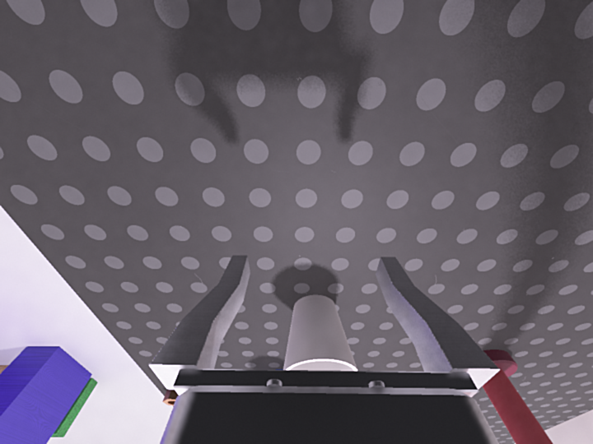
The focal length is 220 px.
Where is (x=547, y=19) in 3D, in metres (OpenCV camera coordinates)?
(0.156, -0.126, 0.138)

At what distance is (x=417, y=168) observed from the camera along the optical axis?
0.634ft

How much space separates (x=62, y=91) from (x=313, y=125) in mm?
182

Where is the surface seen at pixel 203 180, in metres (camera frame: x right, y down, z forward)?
(-0.083, -0.037, 0.198)

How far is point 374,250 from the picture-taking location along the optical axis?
9.75 inches

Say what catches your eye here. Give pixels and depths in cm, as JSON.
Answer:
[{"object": "nut", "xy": [170, 397], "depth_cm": 44.6}, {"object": "cup", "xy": [317, 337], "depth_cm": 23.7}]

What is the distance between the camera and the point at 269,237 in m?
0.236

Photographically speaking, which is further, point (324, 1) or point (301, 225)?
point (301, 225)

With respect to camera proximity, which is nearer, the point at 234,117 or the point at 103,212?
the point at 234,117

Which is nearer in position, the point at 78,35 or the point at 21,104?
the point at 78,35

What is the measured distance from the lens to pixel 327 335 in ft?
0.788

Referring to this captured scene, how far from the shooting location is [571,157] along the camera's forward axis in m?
0.189

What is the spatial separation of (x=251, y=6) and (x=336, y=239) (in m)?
0.195

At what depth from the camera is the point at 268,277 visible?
10.69 inches

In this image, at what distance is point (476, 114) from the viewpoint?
16.9 centimetres

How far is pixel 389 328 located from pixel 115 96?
0.412m

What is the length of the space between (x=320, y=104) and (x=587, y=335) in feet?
1.818

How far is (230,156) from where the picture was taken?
0.611 ft
